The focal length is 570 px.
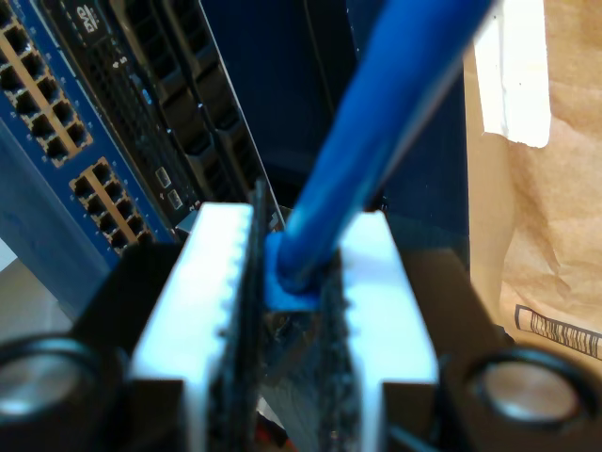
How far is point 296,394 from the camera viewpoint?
1.044 metres

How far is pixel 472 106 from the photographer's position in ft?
1.334

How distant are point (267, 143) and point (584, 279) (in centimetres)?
36.4

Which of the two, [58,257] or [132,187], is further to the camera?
[58,257]

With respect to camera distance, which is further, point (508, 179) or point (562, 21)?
point (508, 179)

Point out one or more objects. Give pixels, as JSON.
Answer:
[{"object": "cable", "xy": [375, 123]}]

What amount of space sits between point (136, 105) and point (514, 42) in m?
0.230

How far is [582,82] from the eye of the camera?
0.341 meters

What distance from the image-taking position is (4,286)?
11.446 feet

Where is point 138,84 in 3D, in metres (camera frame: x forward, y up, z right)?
(0.326, 0.079, -0.096)

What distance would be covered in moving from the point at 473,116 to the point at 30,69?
0.285 m

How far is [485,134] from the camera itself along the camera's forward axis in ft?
1.359

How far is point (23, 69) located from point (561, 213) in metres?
0.345

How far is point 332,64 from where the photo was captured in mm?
481

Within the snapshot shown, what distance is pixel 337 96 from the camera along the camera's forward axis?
0.498m

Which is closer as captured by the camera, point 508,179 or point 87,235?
point 87,235

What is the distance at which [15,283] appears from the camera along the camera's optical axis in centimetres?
353.7

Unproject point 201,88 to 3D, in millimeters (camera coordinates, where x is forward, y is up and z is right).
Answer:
(359, 85, -66)
